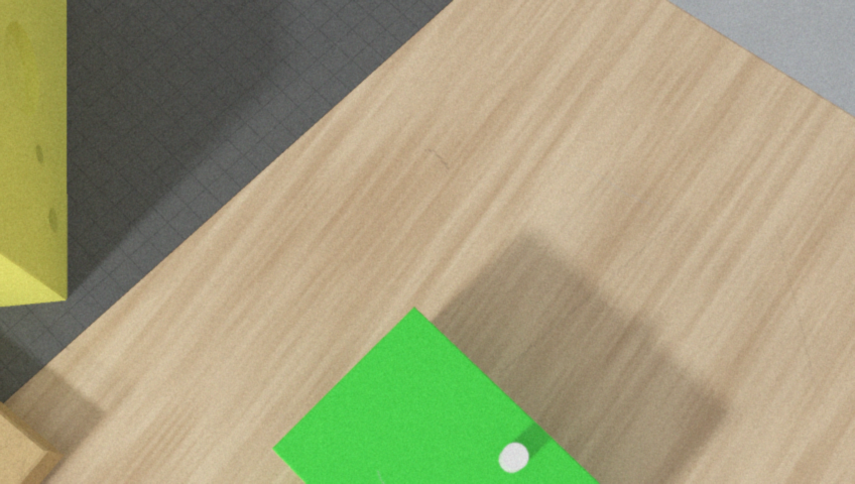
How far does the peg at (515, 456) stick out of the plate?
11 millimetres.

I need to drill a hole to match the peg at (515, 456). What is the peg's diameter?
7 millimetres.

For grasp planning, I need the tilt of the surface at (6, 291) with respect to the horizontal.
90 deg.

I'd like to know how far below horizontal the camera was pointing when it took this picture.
73 deg.

